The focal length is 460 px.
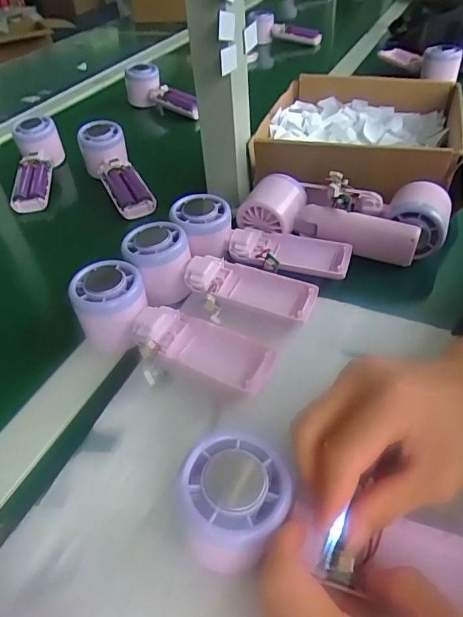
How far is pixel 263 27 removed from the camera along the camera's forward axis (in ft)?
3.185

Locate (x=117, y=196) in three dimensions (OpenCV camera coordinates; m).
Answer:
(-0.131, -0.128, 0.531)

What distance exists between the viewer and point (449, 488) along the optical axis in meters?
0.216

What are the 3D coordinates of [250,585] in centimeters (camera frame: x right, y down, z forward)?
(1.0, 14.2, 23.7)

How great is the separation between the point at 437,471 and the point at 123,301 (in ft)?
0.768

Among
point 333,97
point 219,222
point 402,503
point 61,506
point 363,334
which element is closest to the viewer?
point 402,503

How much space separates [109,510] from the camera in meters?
0.272

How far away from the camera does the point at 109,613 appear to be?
0.235m

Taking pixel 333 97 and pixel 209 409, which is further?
pixel 333 97

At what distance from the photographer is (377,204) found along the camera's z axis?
433 millimetres

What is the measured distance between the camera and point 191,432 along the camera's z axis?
0.309m

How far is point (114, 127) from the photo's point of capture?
576mm

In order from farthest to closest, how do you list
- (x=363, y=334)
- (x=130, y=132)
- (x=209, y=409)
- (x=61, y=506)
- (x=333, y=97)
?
(x=130, y=132) > (x=333, y=97) > (x=363, y=334) > (x=209, y=409) > (x=61, y=506)

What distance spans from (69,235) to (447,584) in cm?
74.5

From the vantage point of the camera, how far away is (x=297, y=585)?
18.8 cm

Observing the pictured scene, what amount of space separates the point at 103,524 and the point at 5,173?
0.640 m

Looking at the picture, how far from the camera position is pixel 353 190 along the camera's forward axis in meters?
0.435

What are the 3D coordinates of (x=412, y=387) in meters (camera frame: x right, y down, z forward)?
(0.082, 0.036, 0.210)

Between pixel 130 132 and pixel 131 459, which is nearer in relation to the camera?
pixel 131 459

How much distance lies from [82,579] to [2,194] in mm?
652

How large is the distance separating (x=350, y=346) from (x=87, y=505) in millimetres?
209

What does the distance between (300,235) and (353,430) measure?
264 millimetres

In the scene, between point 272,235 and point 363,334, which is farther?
point 272,235
